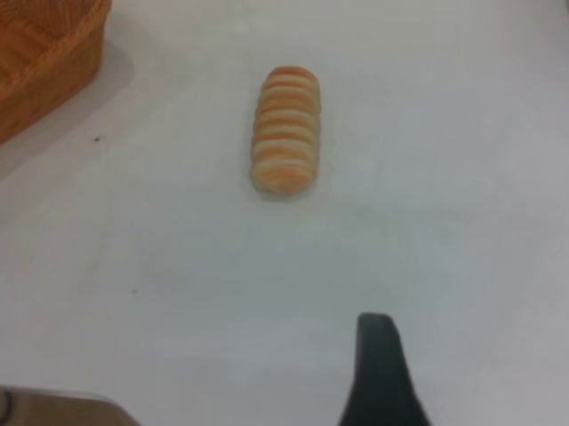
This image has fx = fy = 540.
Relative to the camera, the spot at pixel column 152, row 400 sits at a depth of 41cm.
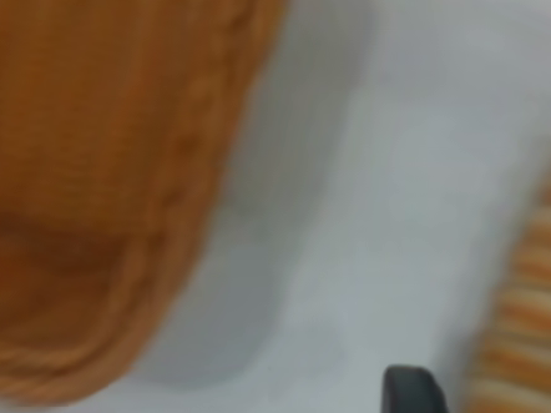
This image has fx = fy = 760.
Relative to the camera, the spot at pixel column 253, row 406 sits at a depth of 31cm.
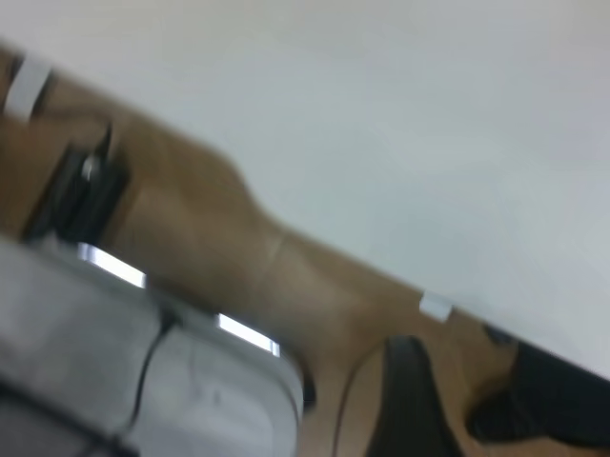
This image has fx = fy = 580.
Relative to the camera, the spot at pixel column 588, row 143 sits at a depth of 37cm.
